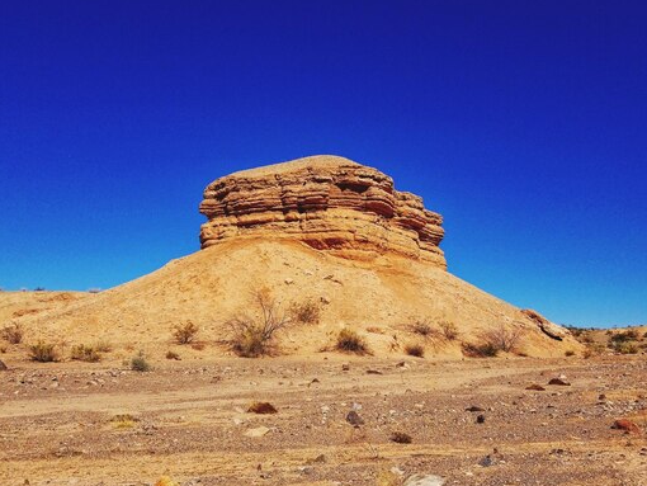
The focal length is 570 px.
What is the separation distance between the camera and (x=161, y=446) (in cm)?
668

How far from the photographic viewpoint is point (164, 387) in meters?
11.8

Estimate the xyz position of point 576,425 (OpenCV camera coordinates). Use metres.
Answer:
(3.42, 2.47, 7.57)

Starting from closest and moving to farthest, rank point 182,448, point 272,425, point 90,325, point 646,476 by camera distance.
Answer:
point 646,476 < point 182,448 < point 272,425 < point 90,325

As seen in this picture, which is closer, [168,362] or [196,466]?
[196,466]

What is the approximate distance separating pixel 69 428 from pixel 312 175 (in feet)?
77.2

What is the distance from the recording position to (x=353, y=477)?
17.6ft

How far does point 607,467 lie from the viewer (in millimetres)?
5531

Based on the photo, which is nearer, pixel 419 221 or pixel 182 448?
pixel 182 448

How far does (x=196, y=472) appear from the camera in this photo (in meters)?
5.59

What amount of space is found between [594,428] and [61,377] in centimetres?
1135

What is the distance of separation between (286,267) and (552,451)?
70.5 feet

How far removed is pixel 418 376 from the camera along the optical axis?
1419cm

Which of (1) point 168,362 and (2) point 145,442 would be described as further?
(1) point 168,362

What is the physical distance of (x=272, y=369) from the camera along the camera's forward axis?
15253 millimetres

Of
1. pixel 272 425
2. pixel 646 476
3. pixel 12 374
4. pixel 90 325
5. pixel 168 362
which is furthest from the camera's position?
pixel 90 325

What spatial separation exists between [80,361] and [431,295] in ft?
54.6

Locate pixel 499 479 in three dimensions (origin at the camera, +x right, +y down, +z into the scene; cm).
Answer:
(164, 220, 524)

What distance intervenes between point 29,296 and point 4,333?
24682 millimetres

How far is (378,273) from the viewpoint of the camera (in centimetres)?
2860

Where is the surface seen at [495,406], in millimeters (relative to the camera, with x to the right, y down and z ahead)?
(2808, 2674, 9196)

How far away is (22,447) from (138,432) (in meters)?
1.34

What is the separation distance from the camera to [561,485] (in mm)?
5013
